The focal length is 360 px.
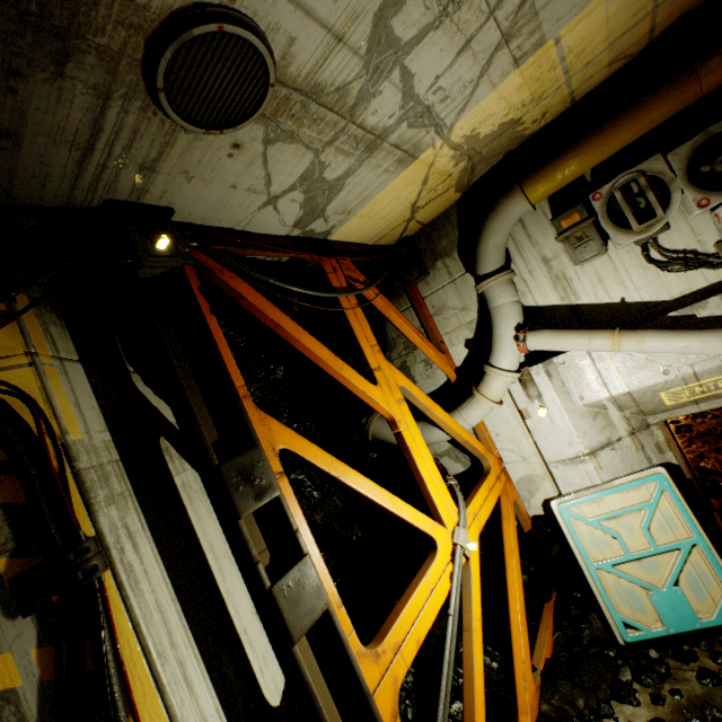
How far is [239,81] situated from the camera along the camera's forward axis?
2.44 metres

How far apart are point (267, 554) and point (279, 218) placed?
3601 mm

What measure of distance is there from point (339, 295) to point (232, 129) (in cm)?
249

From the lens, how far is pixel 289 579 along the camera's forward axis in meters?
2.95

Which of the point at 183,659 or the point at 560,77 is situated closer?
the point at 183,659

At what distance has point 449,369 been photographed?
6.78 metres

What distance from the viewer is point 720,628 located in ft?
15.7

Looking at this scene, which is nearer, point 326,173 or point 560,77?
point 326,173

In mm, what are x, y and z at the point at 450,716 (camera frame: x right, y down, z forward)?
(1139, 4521, 4586)

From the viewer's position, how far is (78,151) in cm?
246

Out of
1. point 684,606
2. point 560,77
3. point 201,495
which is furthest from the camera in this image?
point 684,606

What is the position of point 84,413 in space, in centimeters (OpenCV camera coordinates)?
(-197, 37, 257)

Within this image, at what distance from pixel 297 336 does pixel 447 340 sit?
12.1 ft

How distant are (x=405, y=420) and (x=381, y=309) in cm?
195

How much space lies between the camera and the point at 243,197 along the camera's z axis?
3.69m

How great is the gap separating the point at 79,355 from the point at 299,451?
78.7 inches

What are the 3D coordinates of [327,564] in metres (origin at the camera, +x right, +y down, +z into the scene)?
(-0.49, 3.01, 5.33)

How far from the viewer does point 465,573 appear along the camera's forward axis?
487 centimetres

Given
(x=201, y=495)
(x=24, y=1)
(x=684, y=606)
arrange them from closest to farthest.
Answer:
(x=24, y=1) → (x=201, y=495) → (x=684, y=606)

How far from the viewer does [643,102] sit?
14.1ft

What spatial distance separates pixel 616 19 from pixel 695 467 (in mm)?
8664

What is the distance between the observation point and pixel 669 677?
449 centimetres
